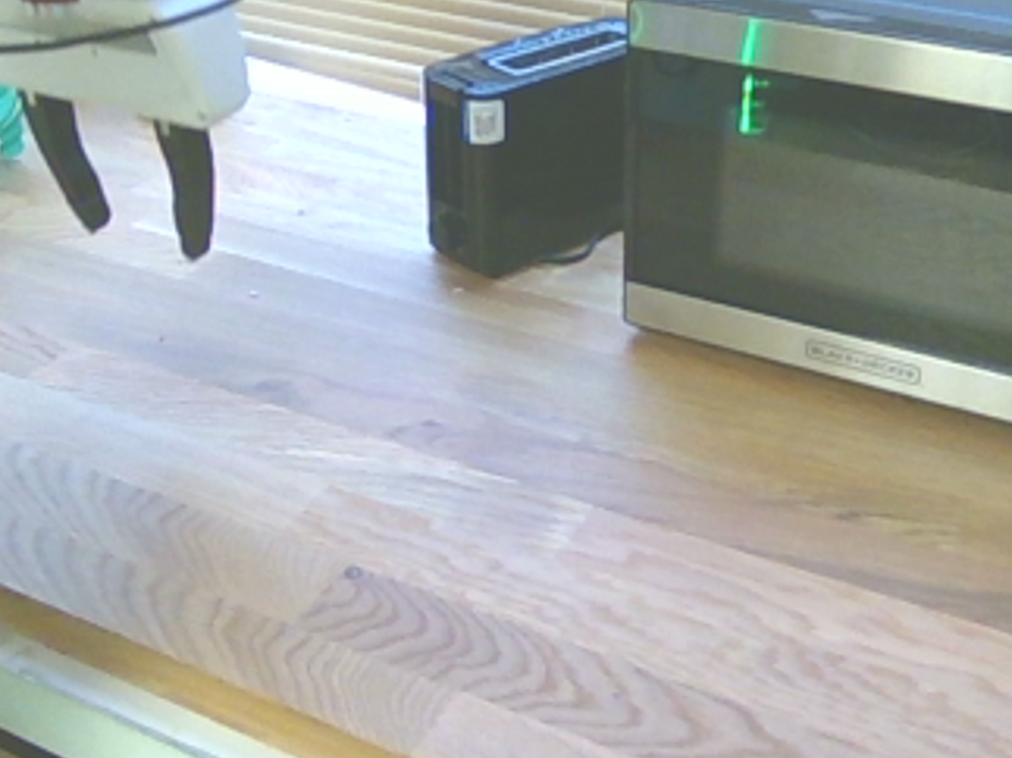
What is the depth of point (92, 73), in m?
0.68
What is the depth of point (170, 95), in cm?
66.0
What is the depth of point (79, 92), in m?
0.69
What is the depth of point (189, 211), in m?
0.72
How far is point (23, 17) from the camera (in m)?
0.69
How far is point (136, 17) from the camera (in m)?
0.64
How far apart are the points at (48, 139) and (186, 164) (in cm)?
10.8
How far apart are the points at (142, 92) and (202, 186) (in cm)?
7.0
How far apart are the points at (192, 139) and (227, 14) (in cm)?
8.2
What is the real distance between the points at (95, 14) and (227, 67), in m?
0.08
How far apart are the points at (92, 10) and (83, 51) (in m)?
0.03
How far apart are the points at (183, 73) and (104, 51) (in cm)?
5.7
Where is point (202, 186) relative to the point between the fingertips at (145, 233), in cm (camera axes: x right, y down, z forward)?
4.8, -2.5, -4.1
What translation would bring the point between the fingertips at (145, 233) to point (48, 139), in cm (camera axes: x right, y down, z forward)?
-5.1, -5.6, -1.9
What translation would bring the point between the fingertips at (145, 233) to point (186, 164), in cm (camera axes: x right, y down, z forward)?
4.6, -3.6, -6.0
